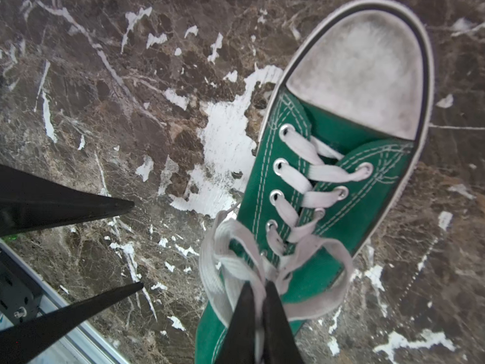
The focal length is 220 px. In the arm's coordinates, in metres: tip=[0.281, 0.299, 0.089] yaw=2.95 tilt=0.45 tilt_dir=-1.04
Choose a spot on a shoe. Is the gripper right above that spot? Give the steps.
Shoe: pixel (383, 156)
Spot straight below the gripper: (273, 256)
Offset right in the image ≈ 0.055 m
Offset up in the image ≈ 0.054 m
Image right, in the arm's axes = (cos(yaw), sin(yaw)) = (cos(2.95), sin(2.95)) = (-0.982, 0.190)
Image up, in the arm's axes = (-sin(yaw), cos(yaw)) = (-0.190, -0.982)
Move = offset right * image right + offset up * image up = 0.055 * (-0.982, 0.190) + 0.054 * (-0.190, -0.982) = (-0.064, -0.043) m
Target = tip + move = (0.281, 0.299) + (-0.064, -0.043) = (0.217, 0.256) m
Length of the move = sqrt((-0.064)^2 + (-0.043)^2) = 0.077 m
Lined up (within 0.02 m)? 0.077 >= 0.02, so no
